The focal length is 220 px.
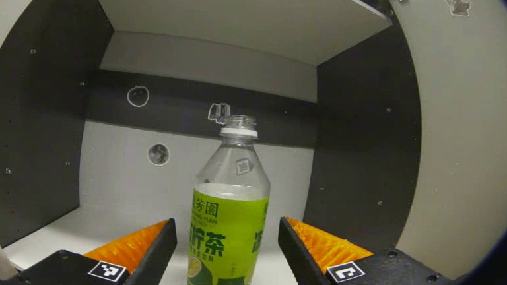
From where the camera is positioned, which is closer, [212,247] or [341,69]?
[212,247]

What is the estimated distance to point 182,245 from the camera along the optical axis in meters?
0.363

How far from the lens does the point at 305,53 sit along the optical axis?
40.5 cm

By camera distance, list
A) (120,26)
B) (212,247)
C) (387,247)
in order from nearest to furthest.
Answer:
(212,247)
(387,247)
(120,26)

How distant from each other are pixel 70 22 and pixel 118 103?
0.628 feet

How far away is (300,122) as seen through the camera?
44.3cm

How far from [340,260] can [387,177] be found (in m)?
0.226

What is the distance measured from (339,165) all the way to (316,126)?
0.123 metres

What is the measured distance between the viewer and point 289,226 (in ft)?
0.466

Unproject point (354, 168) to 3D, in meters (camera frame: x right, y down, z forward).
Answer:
(0.176, 0.053, 0.334)

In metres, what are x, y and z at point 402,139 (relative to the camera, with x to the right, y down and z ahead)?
(0.211, 0.000, 0.244)

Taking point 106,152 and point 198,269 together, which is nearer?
point 198,269

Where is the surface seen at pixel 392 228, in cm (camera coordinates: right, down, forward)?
(20.1, 14.1, 22.9)

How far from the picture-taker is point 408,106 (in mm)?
234

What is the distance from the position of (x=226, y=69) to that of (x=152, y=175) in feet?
0.878

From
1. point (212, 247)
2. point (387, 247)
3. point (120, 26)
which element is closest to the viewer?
point (212, 247)

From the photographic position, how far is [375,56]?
11.41 inches

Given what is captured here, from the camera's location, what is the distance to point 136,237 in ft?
0.365

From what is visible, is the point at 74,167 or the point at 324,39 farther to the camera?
the point at 324,39

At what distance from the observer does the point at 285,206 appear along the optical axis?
0.441m

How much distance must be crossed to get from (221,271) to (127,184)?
0.921 feet

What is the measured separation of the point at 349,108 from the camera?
0.358m

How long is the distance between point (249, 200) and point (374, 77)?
0.308 metres
